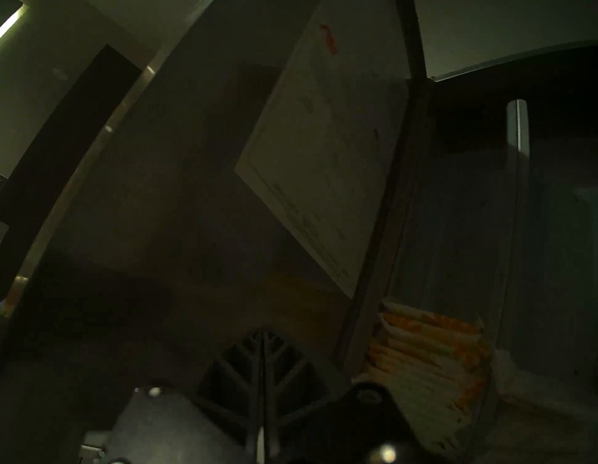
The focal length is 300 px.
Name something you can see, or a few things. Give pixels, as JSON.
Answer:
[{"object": "white instruction sheet", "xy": [324, 169]}]

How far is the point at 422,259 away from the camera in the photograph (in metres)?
0.346

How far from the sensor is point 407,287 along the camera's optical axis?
1.068ft

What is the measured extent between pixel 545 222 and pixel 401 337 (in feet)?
0.720

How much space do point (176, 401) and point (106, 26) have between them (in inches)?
88.12

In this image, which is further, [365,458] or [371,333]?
[371,333]

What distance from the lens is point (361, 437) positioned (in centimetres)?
6.1

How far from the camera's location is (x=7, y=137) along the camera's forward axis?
1216mm

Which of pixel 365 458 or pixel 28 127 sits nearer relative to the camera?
pixel 365 458

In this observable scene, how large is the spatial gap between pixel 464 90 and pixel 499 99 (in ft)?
0.157

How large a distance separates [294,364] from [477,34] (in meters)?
0.835

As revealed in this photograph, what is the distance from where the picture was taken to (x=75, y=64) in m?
1.424

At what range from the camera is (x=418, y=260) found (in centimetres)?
34.4

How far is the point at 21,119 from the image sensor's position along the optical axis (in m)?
1.259

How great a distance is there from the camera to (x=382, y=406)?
0.234 ft

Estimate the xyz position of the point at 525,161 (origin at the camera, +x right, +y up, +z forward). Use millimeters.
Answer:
(241, 76, 307)

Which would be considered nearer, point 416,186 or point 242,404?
point 242,404

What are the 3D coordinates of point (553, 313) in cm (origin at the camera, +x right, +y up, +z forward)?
(22.6, -6.8, 24.4)
